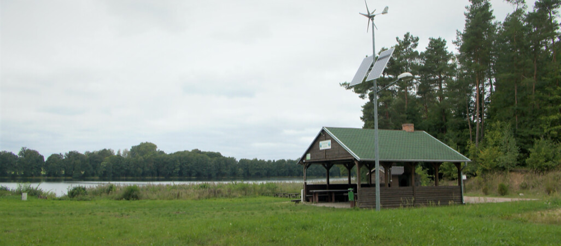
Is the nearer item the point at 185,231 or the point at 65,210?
the point at 185,231

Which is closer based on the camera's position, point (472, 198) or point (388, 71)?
point (472, 198)

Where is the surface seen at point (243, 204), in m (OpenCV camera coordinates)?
(-2.03, 4.40, 20.78)

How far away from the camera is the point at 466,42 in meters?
33.6

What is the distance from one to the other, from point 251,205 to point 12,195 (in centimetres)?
1768

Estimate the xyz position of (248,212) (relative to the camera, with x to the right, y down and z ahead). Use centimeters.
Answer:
(-130, 364, 1554)

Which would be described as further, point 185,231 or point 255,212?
point 255,212

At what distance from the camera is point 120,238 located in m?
9.00

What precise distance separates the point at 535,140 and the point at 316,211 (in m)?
23.0

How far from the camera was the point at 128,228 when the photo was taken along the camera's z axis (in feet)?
34.5

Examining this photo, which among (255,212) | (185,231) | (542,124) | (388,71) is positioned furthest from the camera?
(388,71)

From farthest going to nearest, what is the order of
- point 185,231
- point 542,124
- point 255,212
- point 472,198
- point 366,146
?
point 542,124
point 472,198
point 366,146
point 255,212
point 185,231

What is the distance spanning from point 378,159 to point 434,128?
3252 centimetres

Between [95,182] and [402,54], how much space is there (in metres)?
54.2

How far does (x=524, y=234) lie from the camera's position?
8.64 metres

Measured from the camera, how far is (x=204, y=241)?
845cm

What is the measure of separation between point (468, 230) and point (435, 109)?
35.4 meters

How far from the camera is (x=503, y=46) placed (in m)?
32.5

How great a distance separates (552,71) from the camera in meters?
31.0

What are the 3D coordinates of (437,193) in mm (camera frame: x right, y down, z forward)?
(7622, 3433, 18594)

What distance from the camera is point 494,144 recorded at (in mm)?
32781

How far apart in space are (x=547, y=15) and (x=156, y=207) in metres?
31.9

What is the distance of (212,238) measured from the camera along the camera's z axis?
874cm
